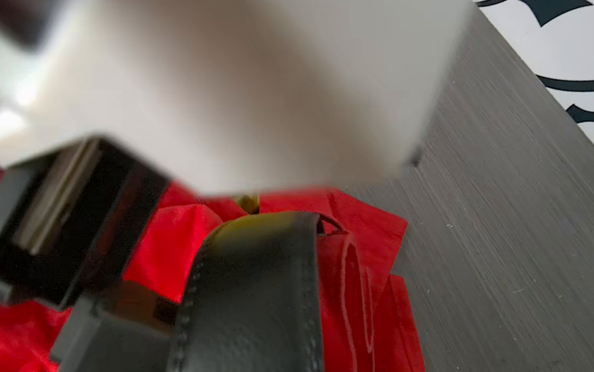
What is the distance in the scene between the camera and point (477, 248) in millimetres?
405

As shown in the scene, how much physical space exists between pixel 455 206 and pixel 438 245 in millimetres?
54

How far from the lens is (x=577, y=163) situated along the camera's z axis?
0.479 m

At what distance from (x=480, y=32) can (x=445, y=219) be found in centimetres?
31.8

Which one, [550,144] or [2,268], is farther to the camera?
[550,144]

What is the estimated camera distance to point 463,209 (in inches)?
16.91

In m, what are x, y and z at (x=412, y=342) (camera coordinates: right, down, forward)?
(0.098, 0.128, 0.329)

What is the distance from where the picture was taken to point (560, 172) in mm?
470

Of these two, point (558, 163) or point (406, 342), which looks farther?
point (558, 163)

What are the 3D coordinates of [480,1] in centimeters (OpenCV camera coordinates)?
(27.9, -26.5, 63.8)

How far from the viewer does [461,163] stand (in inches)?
18.24

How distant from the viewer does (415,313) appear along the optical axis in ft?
1.185

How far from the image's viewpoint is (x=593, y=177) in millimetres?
470

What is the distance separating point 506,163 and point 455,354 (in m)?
0.228

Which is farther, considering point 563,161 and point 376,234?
point 563,161

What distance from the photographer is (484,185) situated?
45.0 centimetres

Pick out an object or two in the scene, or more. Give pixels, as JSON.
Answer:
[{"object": "belt", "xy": [249, 322]}]

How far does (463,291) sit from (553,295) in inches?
3.35
